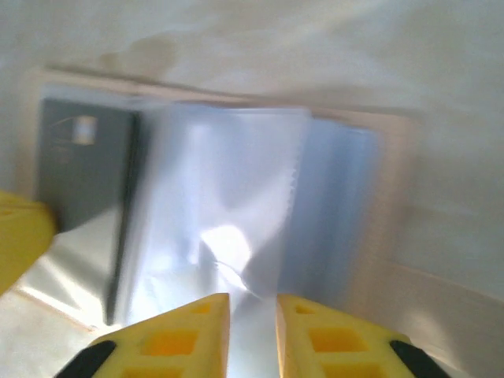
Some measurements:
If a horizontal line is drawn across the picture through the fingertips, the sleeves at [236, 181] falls above it.
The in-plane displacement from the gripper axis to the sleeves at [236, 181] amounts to 0.6 centimetres to the left and 2.8 centimetres up.
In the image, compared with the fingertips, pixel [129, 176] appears higher.
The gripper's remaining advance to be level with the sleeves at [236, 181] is 3.2 centimetres.
